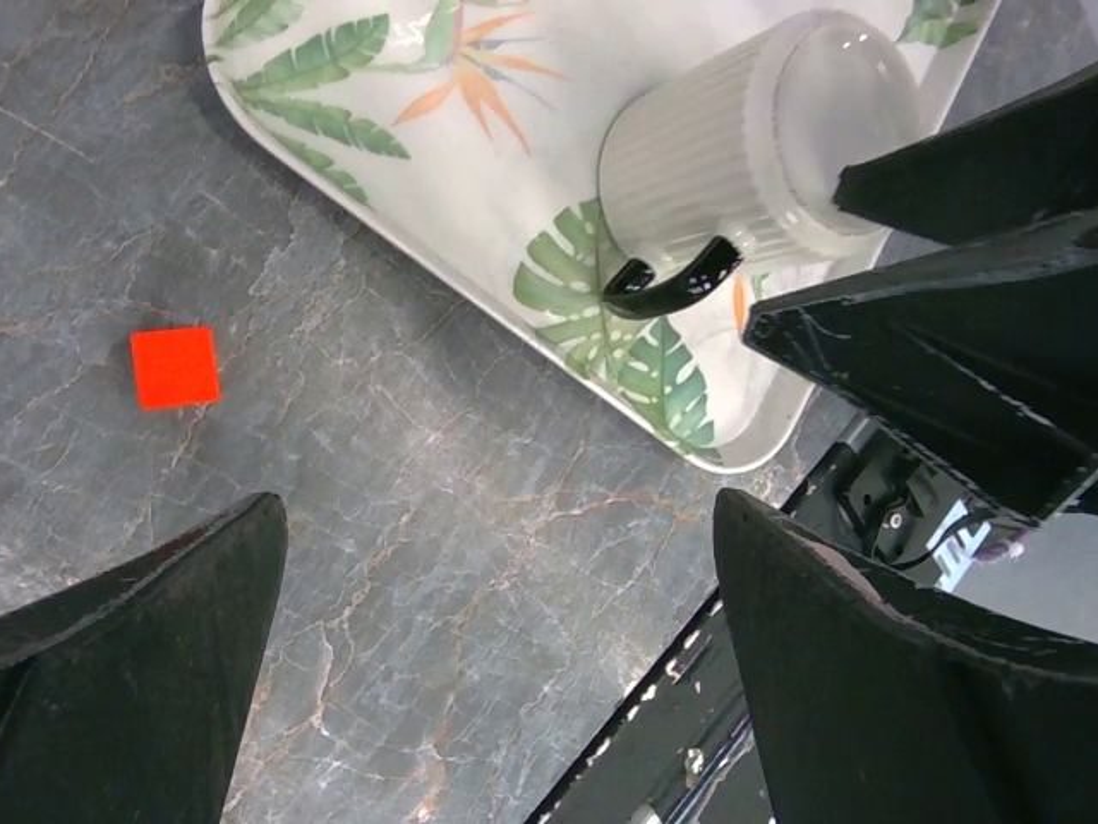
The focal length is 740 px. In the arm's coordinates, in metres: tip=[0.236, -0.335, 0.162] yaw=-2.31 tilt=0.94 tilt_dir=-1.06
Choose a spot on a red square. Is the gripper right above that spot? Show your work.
Red square: at (174, 352)
Going straight down, the gripper lands at: (341, 460)
Gap right in the image ≈ -0.061 m
Gap up in the image ≈ 0.038 m
Image right, in the arm's axes = (cos(yaw), sin(yaw)) = (cos(-2.31), sin(-2.31)) = (-0.674, -0.739)
Image up, in the arm's axes = (-sin(yaw), cos(yaw)) = (0.739, -0.674)
Move = gap right × image right + gap up × image up = -0.061 × (-0.674, -0.739) + 0.038 × (0.739, -0.674) = (0.069, 0.019) m
New position = tip + move = (0.236, -0.335) + (0.069, 0.019) = (0.305, -0.316) m
Length of the move = √(0.069² + 0.019²) = 0.072 m
Lined up (within 0.02 m)? 0.072 ≥ 0.02, so no
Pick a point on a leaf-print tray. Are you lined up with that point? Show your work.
Leaf-print tray: at (436, 103)
Going straight down, the gripper lands at: (341, 460)
Gap right in the image ≈ 0.036 m
Gap up in the image ≈ 0.141 m
Image right, in the arm's axes = (cos(yaw), sin(yaw)) = (cos(-2.31), sin(-2.31)) = (-0.674, -0.739)
Image up, in the arm's axes = (-sin(yaw), cos(yaw)) = (0.739, -0.674)
Move = gap right × image right + gap up × image up = 0.036 × (-0.674, -0.739) + 0.141 × (0.739, -0.674) = (0.080, -0.122) m
New position = tip + move = (0.236, -0.335) + (0.080, -0.122) = (0.316, -0.457) m
Length of the move = √(0.080² + (-0.122)²) = 0.146 m
Lined up (within 0.02 m)? 0.146 ≥ 0.02, so no
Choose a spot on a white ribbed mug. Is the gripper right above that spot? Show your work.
White ribbed mug: at (728, 150)
Going straight down, the gripper lands at: (341, 460)
Gap right in the image ≈ 0.113 m
Gap up in the image ≈ 0.107 m
Image right, in the arm's axes = (cos(yaw), sin(yaw)) = (cos(-2.31), sin(-2.31)) = (-0.674, -0.739)
Image up, in the arm's axes = (-sin(yaw), cos(yaw)) = (0.739, -0.674)
Move = gap right × image right + gap up × image up = 0.113 × (-0.674, -0.739) + 0.107 × (0.739, -0.674) = (0.003, -0.156) m
New position = tip + move = (0.236, -0.335) + (0.003, -0.156) = (0.239, -0.491) m
Length of the move = √(0.003² + (-0.156)²) = 0.156 m
Lined up (within 0.02 m)? 0.156 ≥ 0.02, so no
